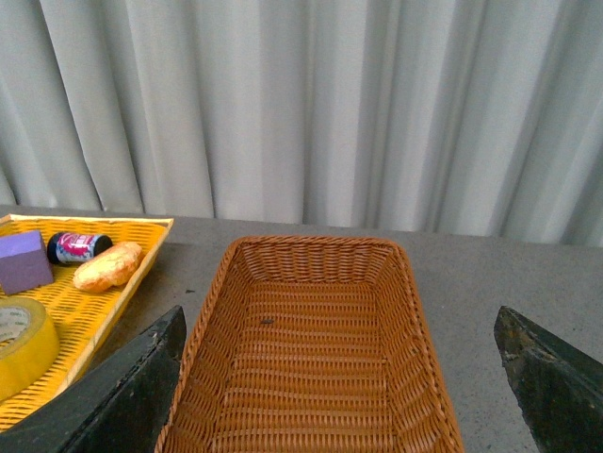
Give me the fingertip distance to the tape. Roughly is fine. Write numbers in words.
forty-two centimetres
Is the brown basket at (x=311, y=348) positioned less than 18 centimetres from the arm's fingertips?
no
